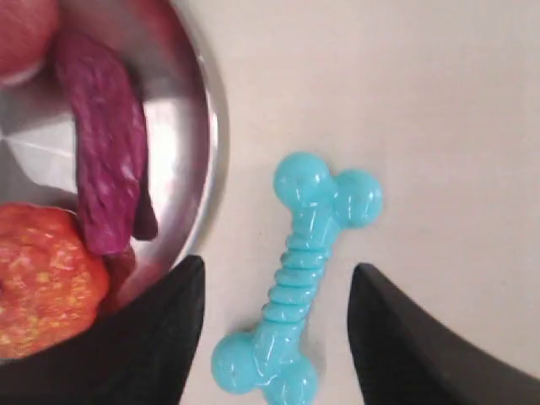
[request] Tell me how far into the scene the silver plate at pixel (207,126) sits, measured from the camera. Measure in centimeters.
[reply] From the lens, the silver plate at pixel (207,126) is about 24.4 cm away.
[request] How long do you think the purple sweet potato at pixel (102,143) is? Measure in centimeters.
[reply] A ruler laid along the purple sweet potato at pixel (102,143) would read about 11.8 cm.
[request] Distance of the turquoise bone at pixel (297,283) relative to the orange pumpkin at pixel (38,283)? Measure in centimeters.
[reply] Between the orange pumpkin at pixel (38,283) and the turquoise bone at pixel (297,283), the distance is 12.9 cm.
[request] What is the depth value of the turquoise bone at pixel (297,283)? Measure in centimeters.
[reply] The z-distance from the camera to the turquoise bone at pixel (297,283) is 22.6 cm.
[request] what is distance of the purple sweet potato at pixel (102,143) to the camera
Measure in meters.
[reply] In camera coordinates, the purple sweet potato at pixel (102,143) has a depth of 0.218 m.
